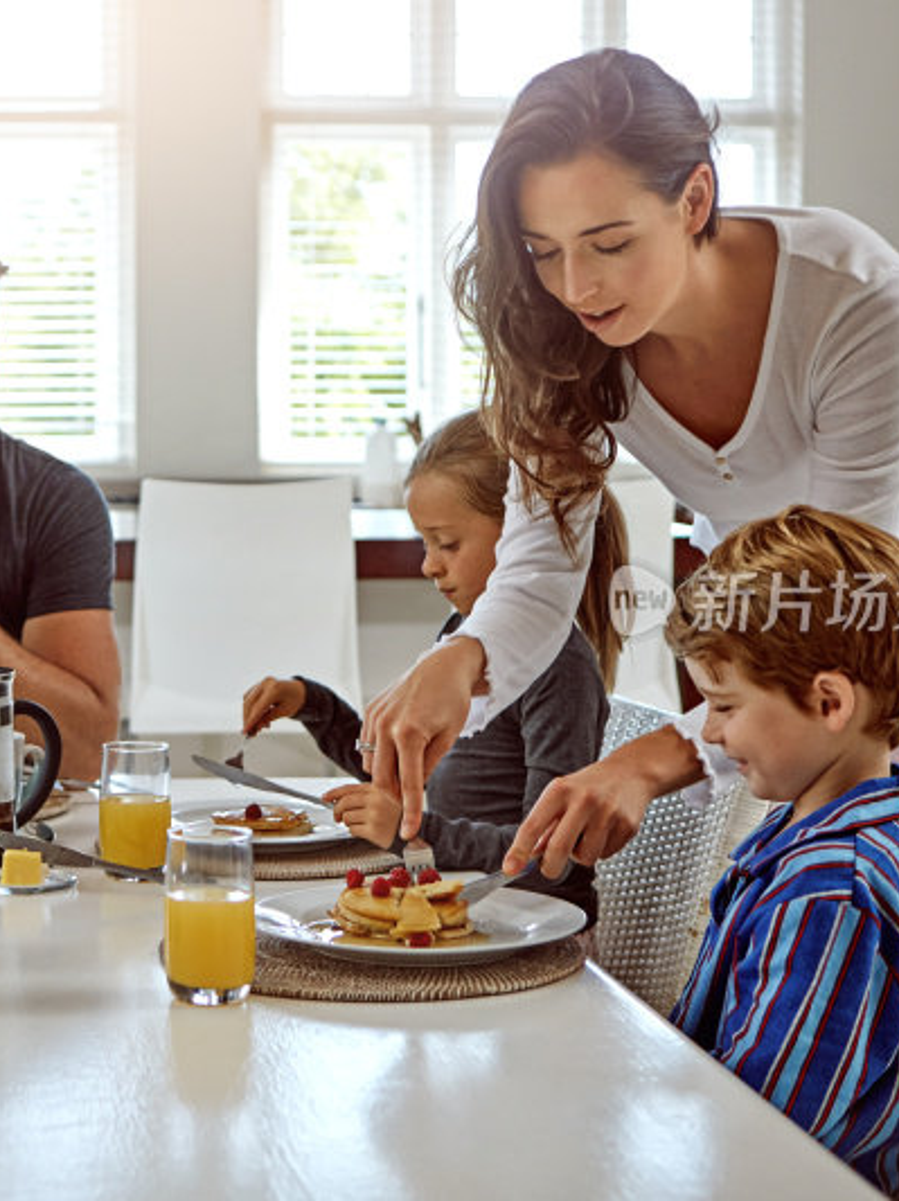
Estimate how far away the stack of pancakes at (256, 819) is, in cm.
175.7
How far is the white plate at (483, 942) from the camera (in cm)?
136.6
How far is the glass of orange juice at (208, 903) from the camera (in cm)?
118.1
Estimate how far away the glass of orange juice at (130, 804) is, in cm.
164.3
